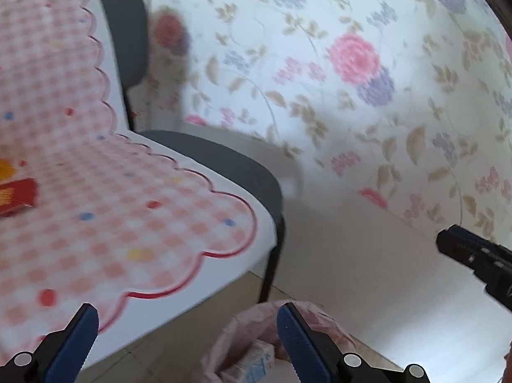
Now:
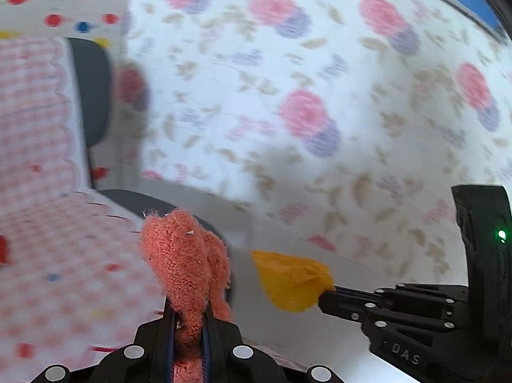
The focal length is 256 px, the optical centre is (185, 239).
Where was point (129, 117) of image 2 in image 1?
[169, 62]
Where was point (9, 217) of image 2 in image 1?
[41, 162]
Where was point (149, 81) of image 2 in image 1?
[187, 25]
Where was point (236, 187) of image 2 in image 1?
[285, 132]
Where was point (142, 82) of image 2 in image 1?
[180, 26]
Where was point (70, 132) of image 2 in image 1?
[105, 74]
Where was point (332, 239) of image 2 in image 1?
[384, 194]
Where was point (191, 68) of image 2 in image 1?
[232, 11]
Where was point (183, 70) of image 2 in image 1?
[223, 13]
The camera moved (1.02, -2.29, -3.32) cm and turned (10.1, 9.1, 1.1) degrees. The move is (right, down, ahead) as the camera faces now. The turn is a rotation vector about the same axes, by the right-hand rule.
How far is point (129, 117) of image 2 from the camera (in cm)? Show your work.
Same point in image 1: (169, 62)
Lens distortion: too large to triangulate
Estimated depth ≈ 69.6 cm
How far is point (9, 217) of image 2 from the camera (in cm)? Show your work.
Same point in image 1: (41, 162)
Lens distortion: too large to triangulate
Estimated depth ≈ 37.9 cm
